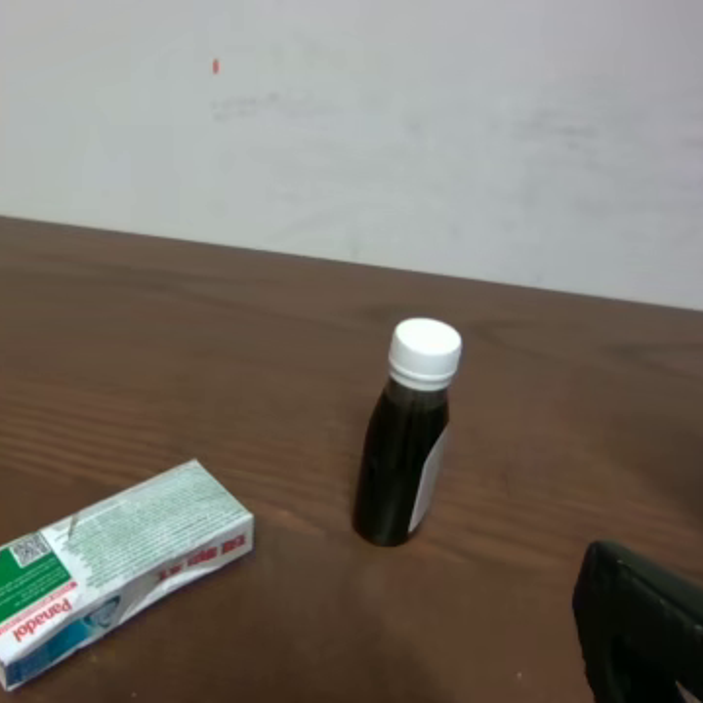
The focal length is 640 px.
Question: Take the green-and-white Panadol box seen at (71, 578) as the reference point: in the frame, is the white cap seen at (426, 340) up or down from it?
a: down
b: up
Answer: b

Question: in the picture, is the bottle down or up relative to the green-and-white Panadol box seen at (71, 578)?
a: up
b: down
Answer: a

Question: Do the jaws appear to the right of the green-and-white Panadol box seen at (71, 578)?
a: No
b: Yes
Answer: b

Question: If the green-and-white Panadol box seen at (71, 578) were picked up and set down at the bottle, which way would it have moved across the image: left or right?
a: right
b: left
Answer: a

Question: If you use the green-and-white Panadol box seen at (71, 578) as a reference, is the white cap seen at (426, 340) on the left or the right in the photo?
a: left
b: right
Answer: b

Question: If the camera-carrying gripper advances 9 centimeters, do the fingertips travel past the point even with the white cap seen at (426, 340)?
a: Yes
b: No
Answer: b

